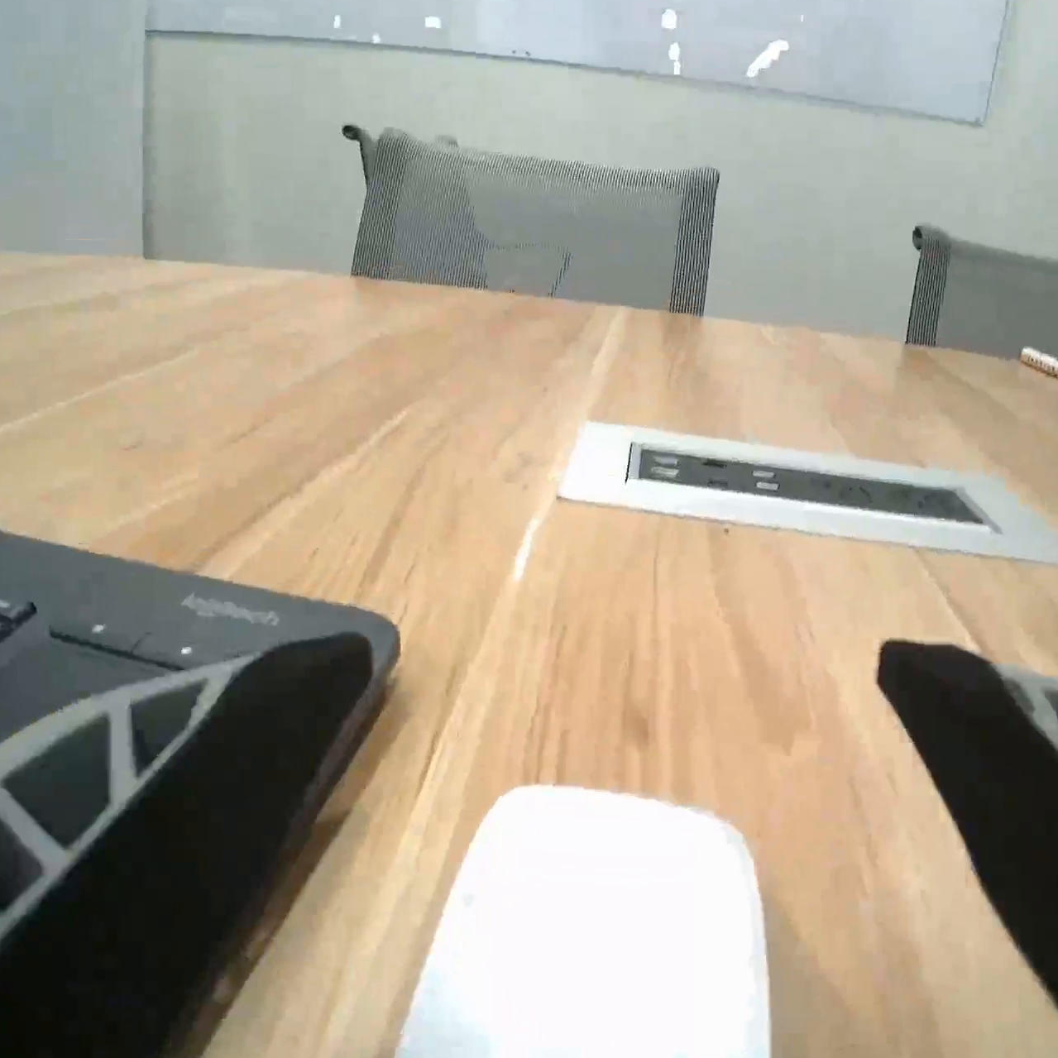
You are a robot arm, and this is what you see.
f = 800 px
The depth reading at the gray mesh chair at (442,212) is 104.2 cm.
